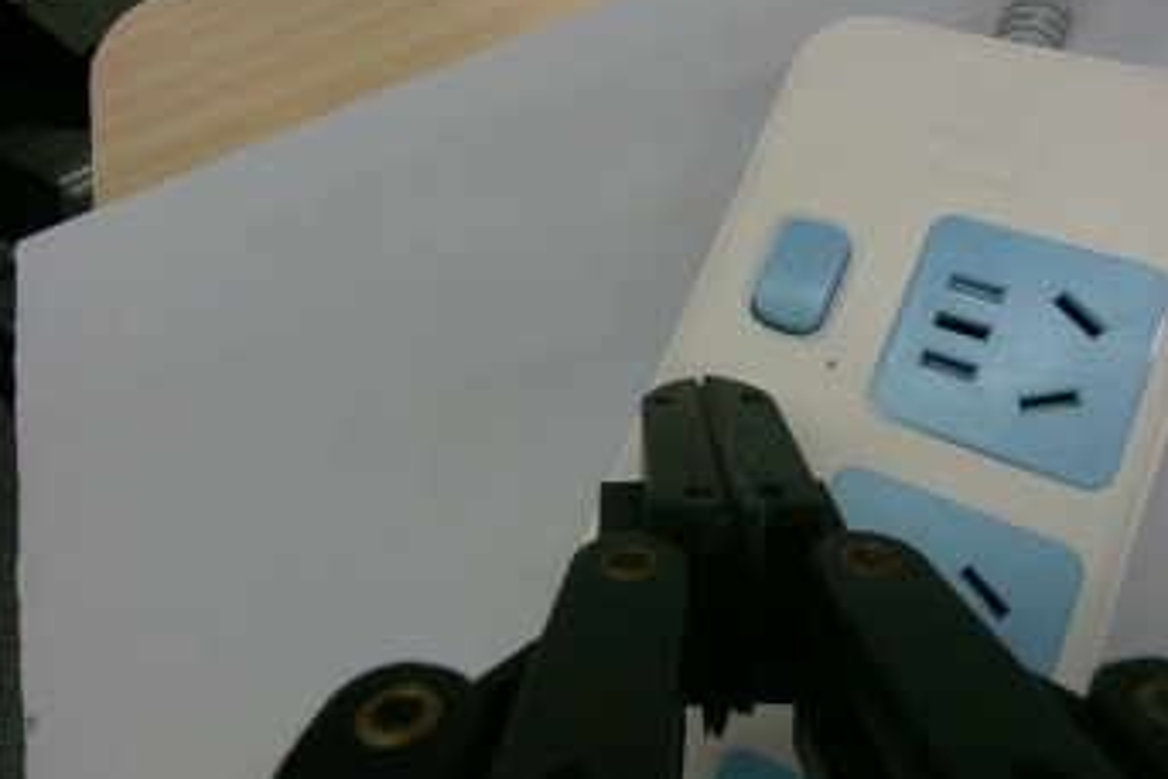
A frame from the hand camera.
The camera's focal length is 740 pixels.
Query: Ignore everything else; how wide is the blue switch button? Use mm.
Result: 11 mm
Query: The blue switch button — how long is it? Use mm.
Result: 19 mm
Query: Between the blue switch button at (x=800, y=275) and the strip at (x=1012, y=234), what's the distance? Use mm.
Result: 32 mm
